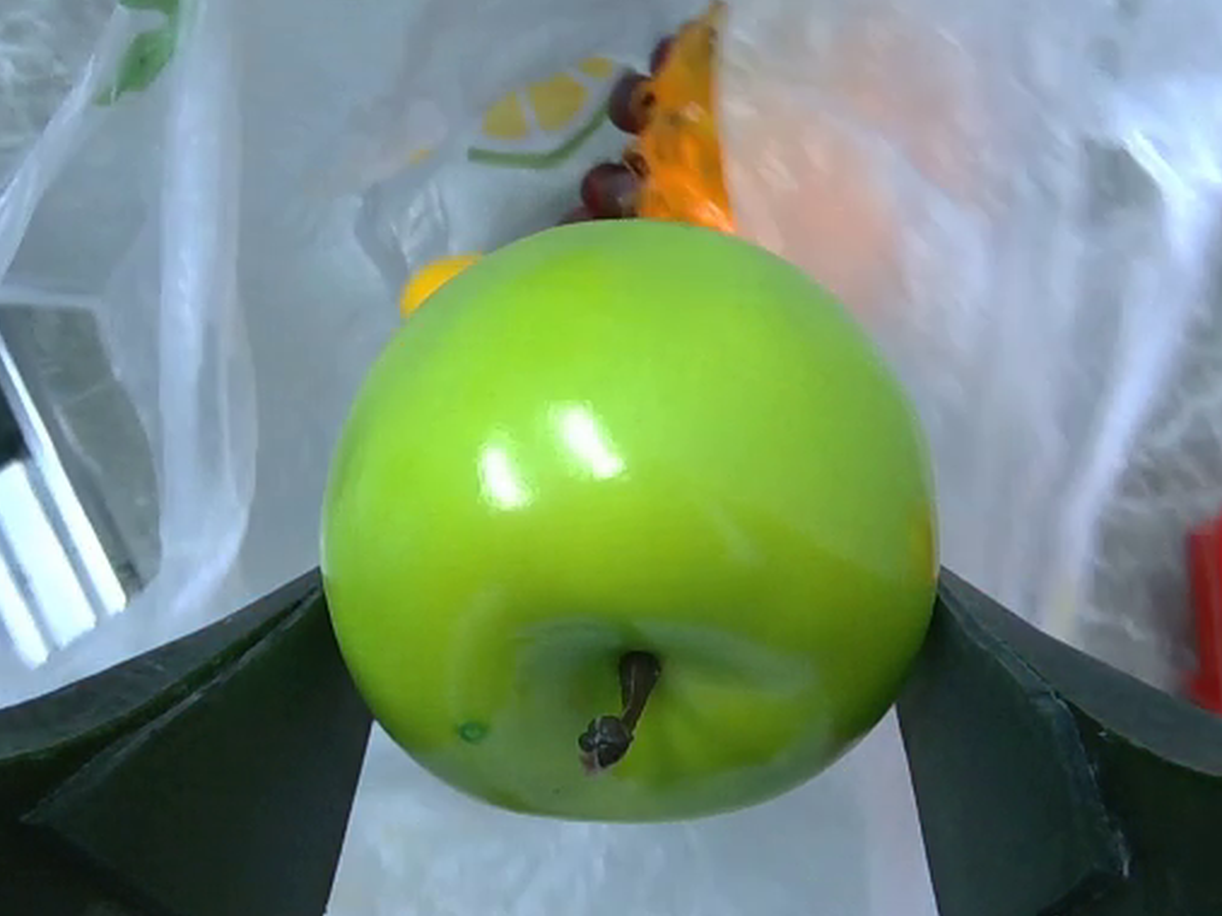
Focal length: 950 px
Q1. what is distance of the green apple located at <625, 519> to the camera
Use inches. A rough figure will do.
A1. Roughly 4 in.

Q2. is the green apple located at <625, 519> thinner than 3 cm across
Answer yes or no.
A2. no

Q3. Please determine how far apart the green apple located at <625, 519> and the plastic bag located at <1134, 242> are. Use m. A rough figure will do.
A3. About 0.33 m apart.

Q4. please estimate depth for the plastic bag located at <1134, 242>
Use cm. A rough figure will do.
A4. Estimated at 36 cm.

